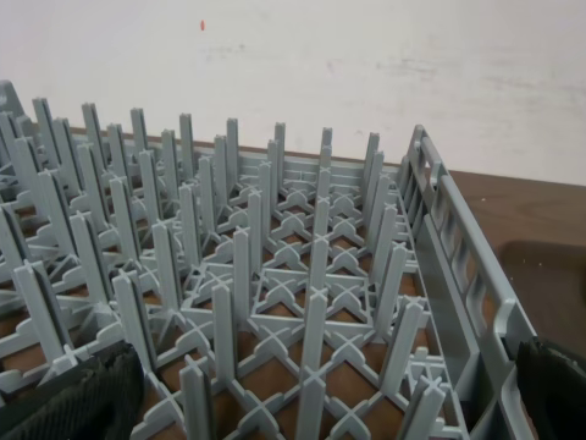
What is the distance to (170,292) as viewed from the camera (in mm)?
298

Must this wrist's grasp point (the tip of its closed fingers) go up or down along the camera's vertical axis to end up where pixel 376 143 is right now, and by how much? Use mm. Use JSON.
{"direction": "up", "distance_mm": 120}

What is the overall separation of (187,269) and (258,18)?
359 mm

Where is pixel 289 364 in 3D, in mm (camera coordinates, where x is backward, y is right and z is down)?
(-271, -1, 99)

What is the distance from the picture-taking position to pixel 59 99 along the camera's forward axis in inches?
23.99

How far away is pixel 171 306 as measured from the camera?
303 mm

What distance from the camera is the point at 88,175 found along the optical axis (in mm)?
379

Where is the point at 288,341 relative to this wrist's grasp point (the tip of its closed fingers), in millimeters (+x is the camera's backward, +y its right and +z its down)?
(-199, -10, 56)

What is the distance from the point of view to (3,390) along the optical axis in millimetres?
252

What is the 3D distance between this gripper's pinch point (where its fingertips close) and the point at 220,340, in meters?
0.156

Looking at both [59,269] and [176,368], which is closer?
[176,368]

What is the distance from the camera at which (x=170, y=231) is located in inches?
11.00

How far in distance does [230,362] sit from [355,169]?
0.320 m

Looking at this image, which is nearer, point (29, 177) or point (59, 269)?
point (59, 269)

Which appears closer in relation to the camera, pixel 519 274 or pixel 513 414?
pixel 513 414

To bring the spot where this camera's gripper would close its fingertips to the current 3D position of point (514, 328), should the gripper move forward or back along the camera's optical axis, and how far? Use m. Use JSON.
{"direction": "forward", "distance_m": 0.112}

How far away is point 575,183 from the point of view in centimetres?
58.9

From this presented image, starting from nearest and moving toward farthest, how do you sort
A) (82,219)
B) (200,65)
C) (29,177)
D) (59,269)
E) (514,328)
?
(514,328)
(82,219)
(59,269)
(29,177)
(200,65)

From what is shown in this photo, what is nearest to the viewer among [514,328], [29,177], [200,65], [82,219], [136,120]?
[514,328]

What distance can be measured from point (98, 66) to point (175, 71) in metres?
0.109

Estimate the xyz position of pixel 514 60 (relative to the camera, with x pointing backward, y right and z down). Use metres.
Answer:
(-0.513, 0.302, -0.217)

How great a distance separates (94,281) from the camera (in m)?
0.300

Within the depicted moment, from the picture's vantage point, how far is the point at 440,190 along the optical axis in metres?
0.335

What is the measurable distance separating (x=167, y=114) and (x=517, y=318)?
21.40 inches

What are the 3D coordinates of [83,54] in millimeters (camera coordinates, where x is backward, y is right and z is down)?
(-572, -288, -229)

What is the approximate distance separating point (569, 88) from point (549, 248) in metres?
0.259

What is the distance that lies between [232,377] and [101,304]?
0.118 meters
